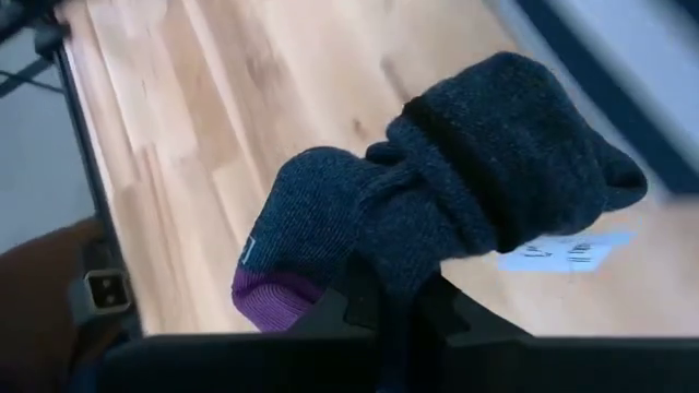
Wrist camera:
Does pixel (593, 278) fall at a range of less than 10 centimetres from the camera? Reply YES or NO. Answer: NO
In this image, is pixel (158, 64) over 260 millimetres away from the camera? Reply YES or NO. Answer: YES
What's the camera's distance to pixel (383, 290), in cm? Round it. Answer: Approx. 8 centimetres
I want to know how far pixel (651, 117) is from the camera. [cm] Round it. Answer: Approx. 25 centimetres
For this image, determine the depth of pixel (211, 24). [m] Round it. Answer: Approx. 0.44 metres
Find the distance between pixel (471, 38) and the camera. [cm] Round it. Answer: Approx. 36 centimetres
